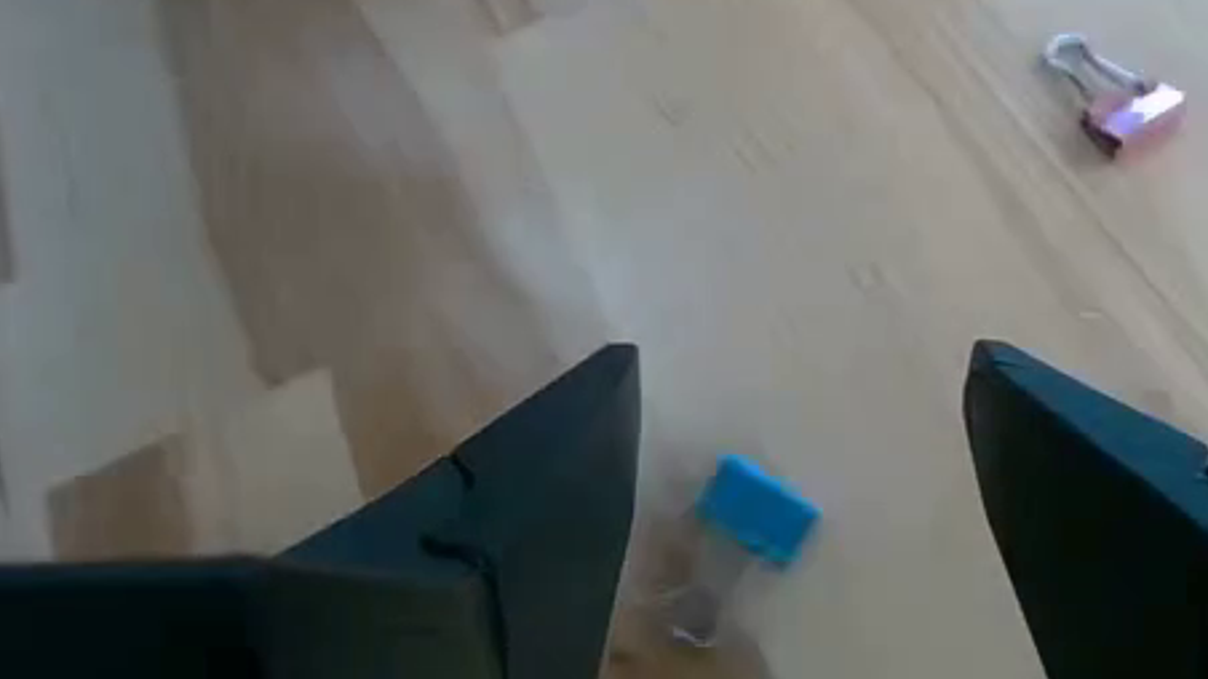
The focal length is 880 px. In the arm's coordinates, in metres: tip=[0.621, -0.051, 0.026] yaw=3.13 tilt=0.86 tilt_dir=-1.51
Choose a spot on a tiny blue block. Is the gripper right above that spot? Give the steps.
Tiny blue block: at (755, 509)
Going straight down, the gripper lands at: (817, 419)
Error right in the picture ≈ -0.009 m
Error up in the picture ≈ -0.012 m
Picture right, in the arm's axes = (cos(yaw), sin(yaw)) = (cos(3.13), sin(3.13)) = (-1.000, 0.012)
Picture up, in the arm's axes = (-sin(yaw), cos(yaw)) = (-0.012, -1.000)
Move = error right · picture right + error up · picture up = -0.009 · (-1.000, 0.012) + (-0.012) · (-0.012, -1.000) = (0.009, 0.012) m
Goal = tip + move = (0.621, -0.051) + (0.009, 0.012) = (0.630, -0.039) m
Distance to move = √(0.009² + 0.012²) = 0.015 m
Lined up (within 0.02 m)? 0.015 < 0.02, so yes
